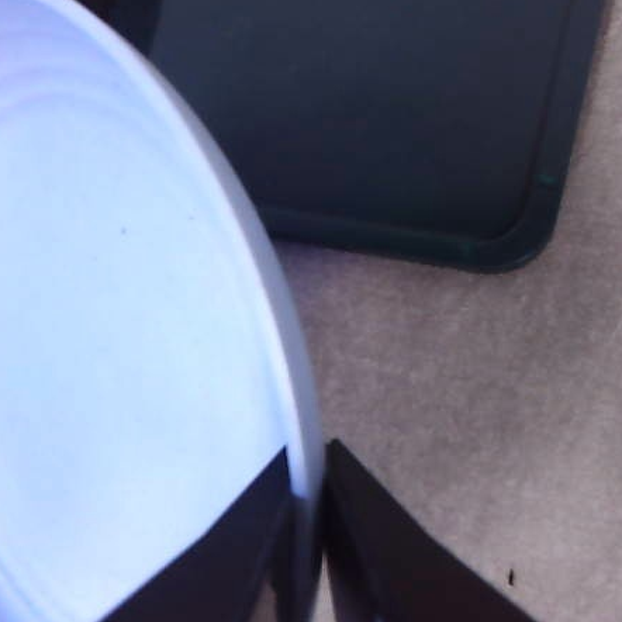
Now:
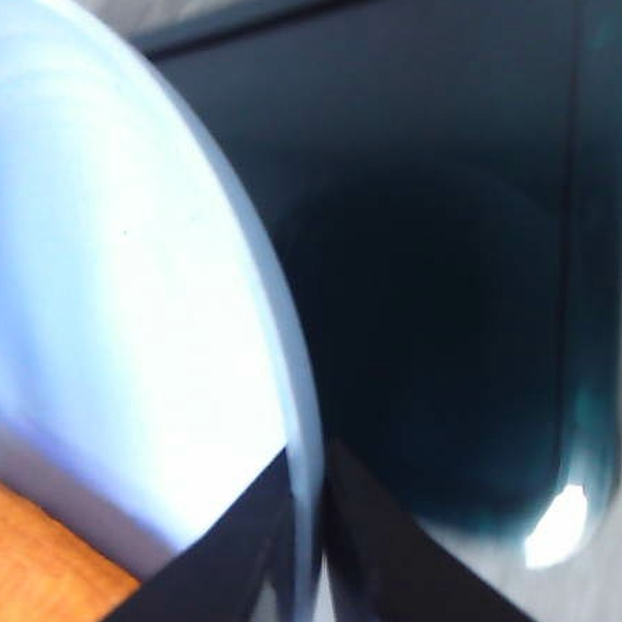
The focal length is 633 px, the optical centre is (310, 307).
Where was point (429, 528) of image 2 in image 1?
[418, 267]
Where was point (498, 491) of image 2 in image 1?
[475, 239]
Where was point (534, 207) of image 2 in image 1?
[532, 69]
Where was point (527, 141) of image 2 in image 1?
[535, 31]
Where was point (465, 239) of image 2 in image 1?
[482, 84]
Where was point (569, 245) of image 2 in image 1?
[552, 91]
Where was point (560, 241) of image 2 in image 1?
[546, 90]
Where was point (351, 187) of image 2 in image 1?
[405, 41]
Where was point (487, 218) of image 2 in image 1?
[501, 72]
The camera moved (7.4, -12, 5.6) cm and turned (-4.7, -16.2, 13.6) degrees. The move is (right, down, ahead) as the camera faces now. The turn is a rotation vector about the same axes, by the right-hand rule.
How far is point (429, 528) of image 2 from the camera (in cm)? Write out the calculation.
Match in image 1: (418, 267)
Lens distortion: small
With the camera's turn undone = (418, 267) rotated by (4.7, 16.2, -13.6) degrees = (597, 159)
Shift in y = 159 - 528 = -369 px
Pixels from centre = 159 - 307 = -148 px
Depth = (focal length * move down - pixels from centre * move ahead) / shift = (633 * (-12) - (-148) * 5.6) / (-369) = (-7596 - (-828.8)) / (-369) = -6767.2 / (-369) = 18.3 cm
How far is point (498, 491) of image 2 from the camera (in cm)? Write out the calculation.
Match in image 1: (475, 239)
Lens distortion: small
With the camera's turn undone = (475, 239) rotated by (4.7, 16.2, -13.6) degrees = (659, 109)
Shift in y = 109 - 491 = -382 px
Pixels from centre = 109 - 307 = -198 px
Depth = (focal length * move down - pixels from centre * move ahead) / shift = (633 * (-12) - (-198) * 5.6) / (-382) = (-7596 - (-1108.8)) / (-382) = -6487.2 / (-382) = 17.0 cm
